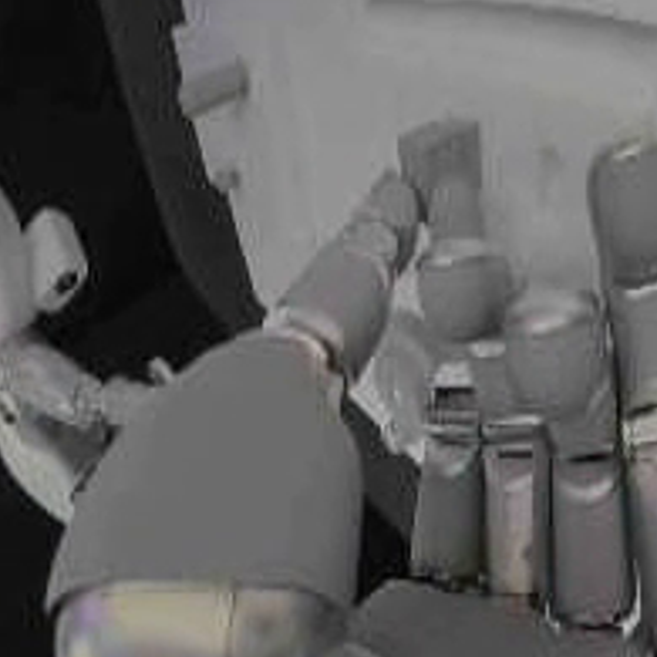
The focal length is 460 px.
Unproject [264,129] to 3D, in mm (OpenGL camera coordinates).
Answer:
(-37, 87, -245)

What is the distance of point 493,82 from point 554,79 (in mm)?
18

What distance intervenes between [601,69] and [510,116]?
0.029 m

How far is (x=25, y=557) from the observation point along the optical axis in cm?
86.4

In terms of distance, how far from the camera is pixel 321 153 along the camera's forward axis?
0.221 m

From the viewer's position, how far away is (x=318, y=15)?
0.588ft

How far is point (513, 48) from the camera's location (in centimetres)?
11.6

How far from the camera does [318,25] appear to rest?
0.182m

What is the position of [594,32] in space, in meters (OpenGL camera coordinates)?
(0.067, 0.062, -0.095)

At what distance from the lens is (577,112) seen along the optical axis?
0.102m

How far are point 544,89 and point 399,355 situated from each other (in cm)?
12.5

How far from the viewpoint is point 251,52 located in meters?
0.219

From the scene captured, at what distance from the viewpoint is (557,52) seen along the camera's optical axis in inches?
4.18

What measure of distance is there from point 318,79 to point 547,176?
120 millimetres

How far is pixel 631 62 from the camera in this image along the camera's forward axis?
0.296ft

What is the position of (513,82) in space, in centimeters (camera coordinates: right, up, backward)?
(5.0, 5.6, -11.4)
